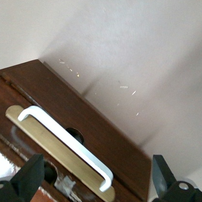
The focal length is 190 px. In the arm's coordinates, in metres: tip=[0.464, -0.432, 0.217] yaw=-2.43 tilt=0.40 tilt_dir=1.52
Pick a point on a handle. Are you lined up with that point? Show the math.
Handle: at (71, 141)
Where the gripper would land: (136, 80)
Offset right in the picture ≈ -0.065 m
Offset up in the picture ≈ -0.043 m
Picture right, in the arm's axes = (cos(yaw), sin(yaw)) = (cos(-2.43), sin(-2.43)) = (-0.757, -0.653)
Picture up, in the arm's axes = (-sin(yaw), cos(yaw)) = (0.653, -0.757)
Move = offset right · picture right + offset up · picture up = -0.065 · (-0.757, -0.653) + (-0.043) · (0.653, -0.757) = (0.021, 0.075) m
Target = tip + move = (0.464, -0.432) + (0.021, 0.075) = (0.485, -0.357) m
Distance to move = √(0.021² + 0.075²) = 0.078 m
Lined up (within 0.02 m)? 0.078 ≥ 0.02, so no
